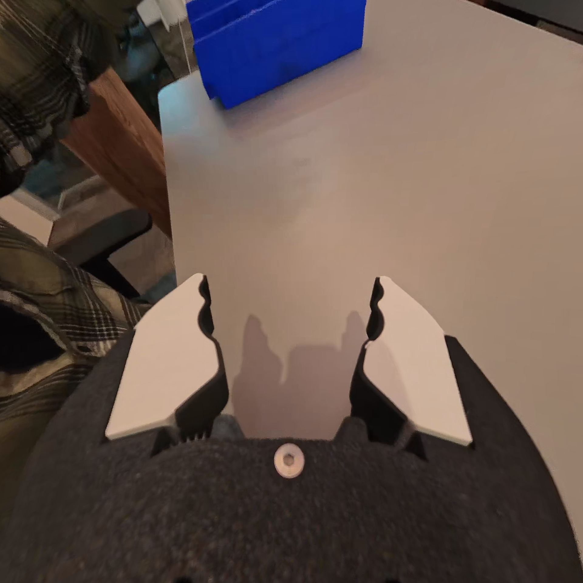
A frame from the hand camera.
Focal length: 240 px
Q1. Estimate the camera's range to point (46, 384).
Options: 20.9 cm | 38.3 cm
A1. 20.9 cm

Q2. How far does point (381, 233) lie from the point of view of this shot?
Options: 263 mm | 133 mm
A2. 263 mm

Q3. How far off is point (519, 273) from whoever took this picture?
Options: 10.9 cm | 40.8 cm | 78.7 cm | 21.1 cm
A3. 21.1 cm

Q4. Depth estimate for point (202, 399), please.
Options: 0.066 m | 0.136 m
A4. 0.066 m

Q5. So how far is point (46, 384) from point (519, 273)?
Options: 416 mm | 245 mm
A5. 416 mm

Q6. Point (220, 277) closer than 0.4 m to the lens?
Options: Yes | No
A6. Yes

